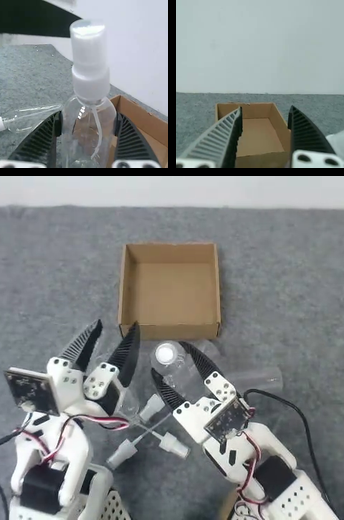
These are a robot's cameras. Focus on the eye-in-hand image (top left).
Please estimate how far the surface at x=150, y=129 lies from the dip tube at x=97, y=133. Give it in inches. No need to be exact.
11 in
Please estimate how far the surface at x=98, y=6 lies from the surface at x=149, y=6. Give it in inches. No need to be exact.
7 in
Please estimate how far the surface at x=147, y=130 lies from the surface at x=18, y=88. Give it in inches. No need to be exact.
13 in
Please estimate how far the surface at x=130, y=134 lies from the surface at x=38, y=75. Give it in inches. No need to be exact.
17 in
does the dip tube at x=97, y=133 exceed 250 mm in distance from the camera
no
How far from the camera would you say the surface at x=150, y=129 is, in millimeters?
355 mm
